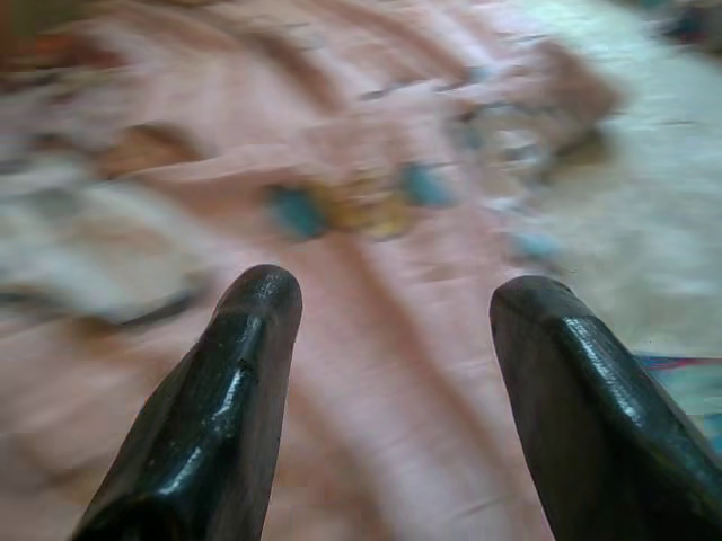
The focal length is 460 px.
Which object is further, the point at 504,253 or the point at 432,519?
the point at 504,253

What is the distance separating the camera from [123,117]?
38.7 cm

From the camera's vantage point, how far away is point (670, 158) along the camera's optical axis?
569 millimetres

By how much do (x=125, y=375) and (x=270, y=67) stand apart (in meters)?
0.42

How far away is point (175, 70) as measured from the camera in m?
0.46

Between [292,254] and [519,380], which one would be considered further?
[292,254]

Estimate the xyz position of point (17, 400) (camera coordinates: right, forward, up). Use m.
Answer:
(-0.125, 0.163, -0.047)

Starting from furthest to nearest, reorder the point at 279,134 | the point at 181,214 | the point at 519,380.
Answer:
the point at 279,134, the point at 181,214, the point at 519,380

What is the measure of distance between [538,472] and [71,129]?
1.434 feet

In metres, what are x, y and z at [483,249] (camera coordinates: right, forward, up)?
(0.089, 0.332, 0.016)

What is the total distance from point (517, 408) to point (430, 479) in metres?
0.16

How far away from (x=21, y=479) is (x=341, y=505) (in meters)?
0.12

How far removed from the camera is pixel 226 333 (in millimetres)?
71

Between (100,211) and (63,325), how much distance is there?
81 mm

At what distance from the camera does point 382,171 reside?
345 mm

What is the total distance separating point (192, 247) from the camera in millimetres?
258

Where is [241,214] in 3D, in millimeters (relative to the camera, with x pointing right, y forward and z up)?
(-80, 303, 38)

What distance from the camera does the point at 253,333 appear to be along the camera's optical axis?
7.1 cm

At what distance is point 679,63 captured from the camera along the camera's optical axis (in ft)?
2.74

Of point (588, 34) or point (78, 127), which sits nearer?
point (78, 127)

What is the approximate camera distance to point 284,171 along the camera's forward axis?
0.33 m

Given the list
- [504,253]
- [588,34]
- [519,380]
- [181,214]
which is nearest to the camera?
[519,380]

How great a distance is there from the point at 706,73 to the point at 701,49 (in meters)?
0.10
